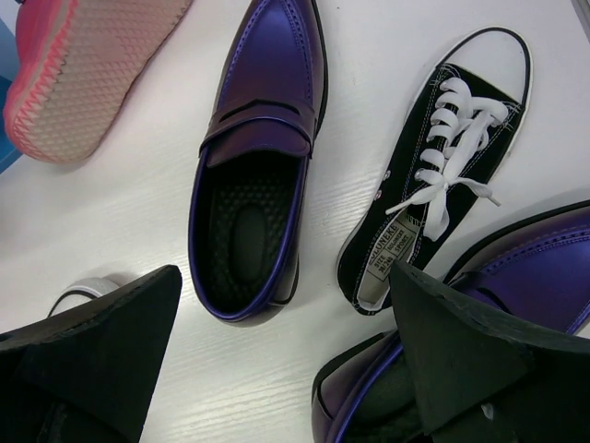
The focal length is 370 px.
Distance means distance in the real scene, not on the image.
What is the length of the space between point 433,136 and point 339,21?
6.47 inches

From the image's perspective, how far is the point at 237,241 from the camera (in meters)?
0.30

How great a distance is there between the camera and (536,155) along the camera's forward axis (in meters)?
0.31

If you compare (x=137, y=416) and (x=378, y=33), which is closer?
(x=137, y=416)

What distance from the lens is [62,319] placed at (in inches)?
3.50

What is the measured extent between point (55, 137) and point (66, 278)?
0.14m

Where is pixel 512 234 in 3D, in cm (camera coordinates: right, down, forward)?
(17.0, 0.8, 28.5)

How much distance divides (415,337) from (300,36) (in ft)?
0.83

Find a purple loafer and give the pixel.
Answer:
(259, 157)

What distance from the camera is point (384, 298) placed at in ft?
0.83

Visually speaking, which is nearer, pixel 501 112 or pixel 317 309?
pixel 501 112

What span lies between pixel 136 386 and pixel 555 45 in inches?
15.84

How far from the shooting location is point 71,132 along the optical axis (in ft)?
1.04

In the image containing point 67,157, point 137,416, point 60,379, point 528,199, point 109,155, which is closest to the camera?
point 60,379

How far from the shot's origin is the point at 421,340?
11.2cm

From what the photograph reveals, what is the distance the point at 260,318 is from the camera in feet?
0.84

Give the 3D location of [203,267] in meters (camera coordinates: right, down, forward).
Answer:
(-0.066, 0.030, 0.257)

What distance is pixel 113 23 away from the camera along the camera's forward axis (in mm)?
297
